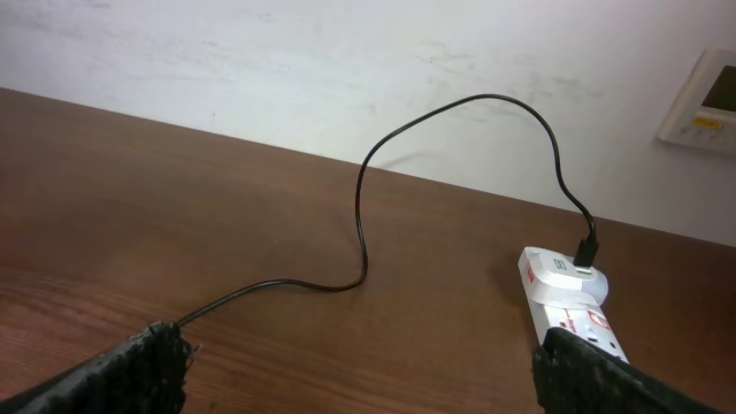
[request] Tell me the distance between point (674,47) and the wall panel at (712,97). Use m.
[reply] I get 0.087 m.
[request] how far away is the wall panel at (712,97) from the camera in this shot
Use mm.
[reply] Maybe 505 mm.
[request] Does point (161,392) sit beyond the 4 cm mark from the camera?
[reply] Yes
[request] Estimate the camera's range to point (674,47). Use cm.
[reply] Somewhere near 49.7 cm.
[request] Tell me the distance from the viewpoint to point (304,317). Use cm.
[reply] 32.1 cm, roughly.
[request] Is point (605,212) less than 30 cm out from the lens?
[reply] No
